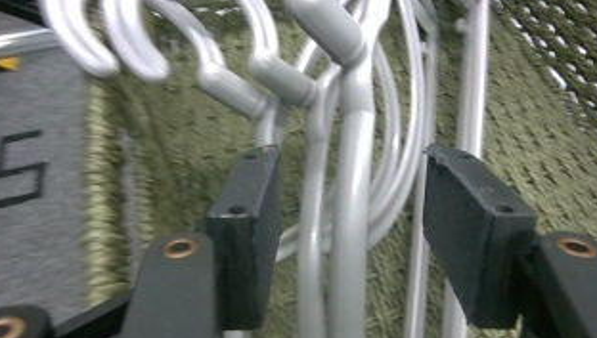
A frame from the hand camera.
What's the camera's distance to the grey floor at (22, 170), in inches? It's 40.4 in away.
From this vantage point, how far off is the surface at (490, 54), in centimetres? It's about 26.8 cm away.
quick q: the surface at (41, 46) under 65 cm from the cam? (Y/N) N
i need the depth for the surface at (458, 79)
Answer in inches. Looks like 10.1 in.
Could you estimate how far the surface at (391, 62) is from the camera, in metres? 0.268 m from the camera.
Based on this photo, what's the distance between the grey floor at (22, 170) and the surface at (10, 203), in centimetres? I get 8.4 cm.
